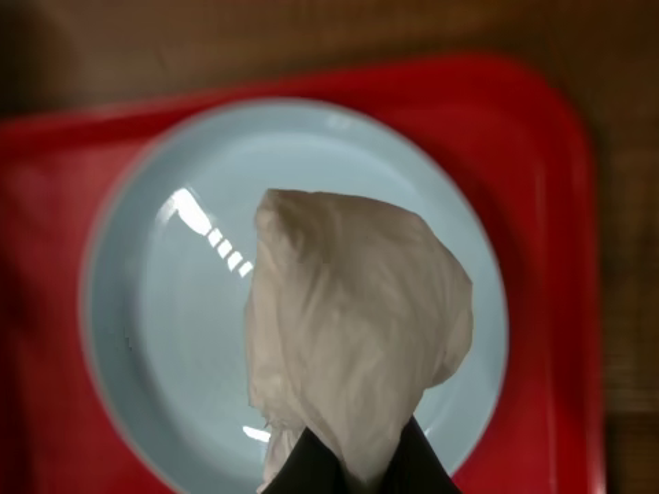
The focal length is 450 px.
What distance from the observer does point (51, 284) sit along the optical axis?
242mm

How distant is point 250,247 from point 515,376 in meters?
0.130

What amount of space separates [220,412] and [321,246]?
0.555ft

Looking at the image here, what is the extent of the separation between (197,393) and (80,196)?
114 millimetres

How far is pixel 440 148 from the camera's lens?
0.185 metres

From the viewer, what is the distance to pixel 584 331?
0.166m

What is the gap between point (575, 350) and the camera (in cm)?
17.1

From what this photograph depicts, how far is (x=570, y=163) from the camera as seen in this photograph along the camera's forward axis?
16.3 cm

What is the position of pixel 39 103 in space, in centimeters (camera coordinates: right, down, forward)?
(-14.7, -7.3, 23.6)

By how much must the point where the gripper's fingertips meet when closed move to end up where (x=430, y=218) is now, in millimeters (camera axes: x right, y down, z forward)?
(33, -46, 78)

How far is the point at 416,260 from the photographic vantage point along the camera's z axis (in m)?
0.083

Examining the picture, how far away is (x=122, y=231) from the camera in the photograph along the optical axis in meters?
0.210

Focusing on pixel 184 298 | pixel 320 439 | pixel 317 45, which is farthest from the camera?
pixel 184 298

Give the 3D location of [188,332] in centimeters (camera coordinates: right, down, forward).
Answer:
(-6.7, 4.1, 22.0)

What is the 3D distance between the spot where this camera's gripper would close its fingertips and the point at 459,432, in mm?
99

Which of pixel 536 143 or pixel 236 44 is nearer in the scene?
pixel 536 143

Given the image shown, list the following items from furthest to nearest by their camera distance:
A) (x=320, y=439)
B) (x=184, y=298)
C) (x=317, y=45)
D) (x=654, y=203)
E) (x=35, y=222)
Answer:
1. (x=35, y=222)
2. (x=184, y=298)
3. (x=317, y=45)
4. (x=654, y=203)
5. (x=320, y=439)

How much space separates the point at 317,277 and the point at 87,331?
0.178m

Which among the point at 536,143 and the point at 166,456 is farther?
the point at 166,456

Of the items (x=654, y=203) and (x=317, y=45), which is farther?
(x=317, y=45)

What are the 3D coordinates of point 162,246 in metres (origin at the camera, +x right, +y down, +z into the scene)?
(-0.079, 0.000, 0.218)

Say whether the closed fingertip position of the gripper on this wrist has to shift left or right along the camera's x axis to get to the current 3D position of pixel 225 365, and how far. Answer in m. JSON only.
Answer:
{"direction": "left", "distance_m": 0.056}

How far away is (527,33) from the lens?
174 mm

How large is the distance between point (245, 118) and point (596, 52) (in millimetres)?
143

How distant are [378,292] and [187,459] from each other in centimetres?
18.4

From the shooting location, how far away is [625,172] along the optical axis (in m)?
0.169

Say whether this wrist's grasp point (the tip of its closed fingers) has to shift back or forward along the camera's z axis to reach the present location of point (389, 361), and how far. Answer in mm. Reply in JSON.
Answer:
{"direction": "back", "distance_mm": 23}
